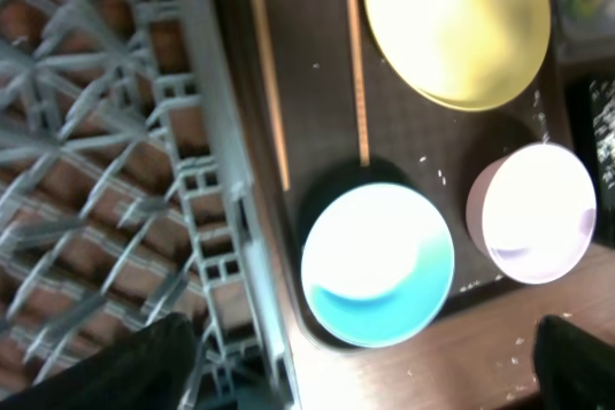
> aligned with the wooden chopstick at (283,153) within 50 mm? Yes or no?
No.
> How much more must the gripper move forward for its fingers to be level with the wooden chopstick at (283,153) (mm)? A rough figure will do.
212
